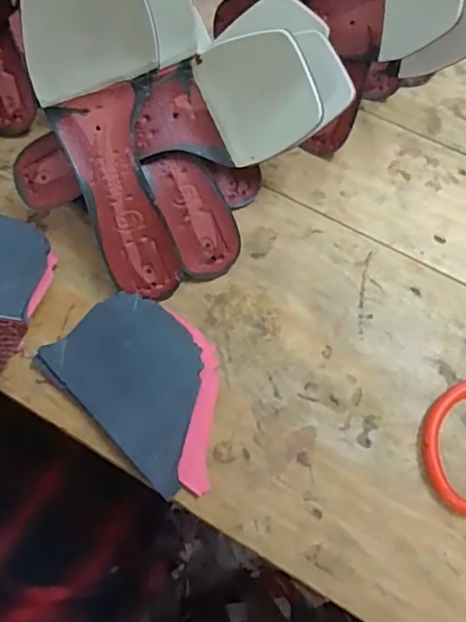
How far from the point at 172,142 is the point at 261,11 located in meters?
0.13

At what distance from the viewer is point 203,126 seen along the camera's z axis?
0.39 m

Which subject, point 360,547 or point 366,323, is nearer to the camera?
point 360,547

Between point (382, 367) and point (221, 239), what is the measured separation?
5.93 inches

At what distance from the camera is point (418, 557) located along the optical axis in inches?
14.86

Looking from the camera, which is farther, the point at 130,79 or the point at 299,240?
the point at 299,240

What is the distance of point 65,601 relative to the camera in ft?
1.55

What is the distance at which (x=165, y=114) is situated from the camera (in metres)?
0.38

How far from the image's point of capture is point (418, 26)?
36.3 cm

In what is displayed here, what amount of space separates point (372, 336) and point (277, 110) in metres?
0.18

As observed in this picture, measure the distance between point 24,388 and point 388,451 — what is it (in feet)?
0.83

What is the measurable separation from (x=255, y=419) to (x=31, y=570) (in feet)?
0.78

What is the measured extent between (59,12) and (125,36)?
42mm

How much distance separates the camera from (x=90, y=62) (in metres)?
0.35

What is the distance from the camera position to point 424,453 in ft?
1.30

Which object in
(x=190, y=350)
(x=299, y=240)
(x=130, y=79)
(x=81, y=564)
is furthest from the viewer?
(x=81, y=564)

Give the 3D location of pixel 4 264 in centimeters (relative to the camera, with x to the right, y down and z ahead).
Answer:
(-16.9, -3.7, 40.9)

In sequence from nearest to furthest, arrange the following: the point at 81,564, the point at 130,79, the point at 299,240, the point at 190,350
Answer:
1. the point at 130,79
2. the point at 190,350
3. the point at 299,240
4. the point at 81,564

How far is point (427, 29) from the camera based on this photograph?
14.00 inches

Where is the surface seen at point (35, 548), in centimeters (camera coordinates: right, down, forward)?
(-16.2, 18.9, 49.9)

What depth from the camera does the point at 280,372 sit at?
1.347 feet

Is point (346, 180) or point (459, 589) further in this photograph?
point (346, 180)

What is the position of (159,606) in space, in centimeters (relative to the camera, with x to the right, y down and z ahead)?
(-11.5, 45.6, 98.0)
